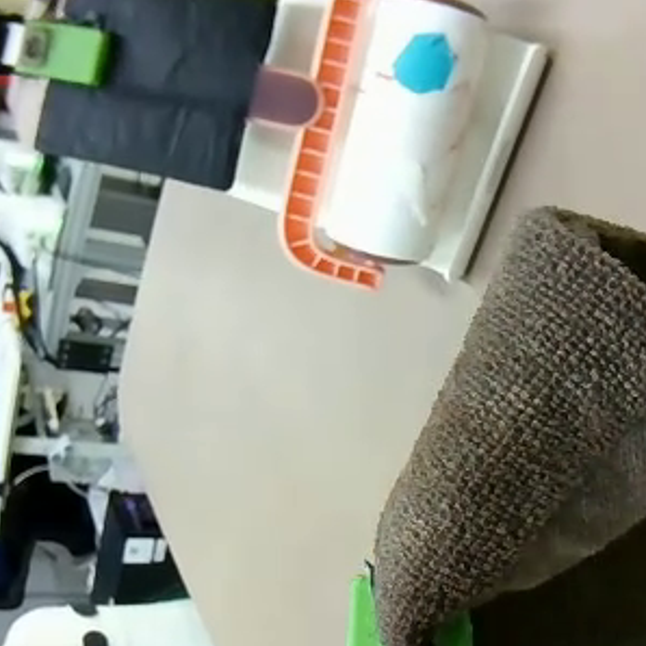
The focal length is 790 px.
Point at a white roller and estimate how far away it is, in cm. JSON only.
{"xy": [406, 131], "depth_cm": 29.5}
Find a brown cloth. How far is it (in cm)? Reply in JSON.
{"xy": [584, 423], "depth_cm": 11.7}
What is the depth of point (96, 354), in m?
2.018
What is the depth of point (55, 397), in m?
2.118
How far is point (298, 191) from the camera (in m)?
0.323
